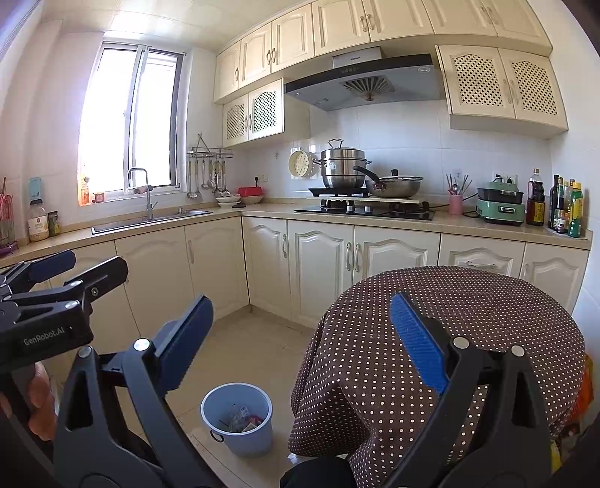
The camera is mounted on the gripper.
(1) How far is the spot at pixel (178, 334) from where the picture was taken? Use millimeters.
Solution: The spot at pixel (178, 334) is at a depth of 81 mm.
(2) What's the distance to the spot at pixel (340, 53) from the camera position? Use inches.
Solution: The camera sees the spot at pixel (340, 53) at a depth of 42.0 in.
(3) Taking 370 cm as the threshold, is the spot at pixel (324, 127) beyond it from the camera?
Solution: No.
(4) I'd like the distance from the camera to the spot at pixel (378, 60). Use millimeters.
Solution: The range from the camera to the spot at pixel (378, 60) is 871 mm.
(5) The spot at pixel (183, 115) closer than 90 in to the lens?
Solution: Yes.
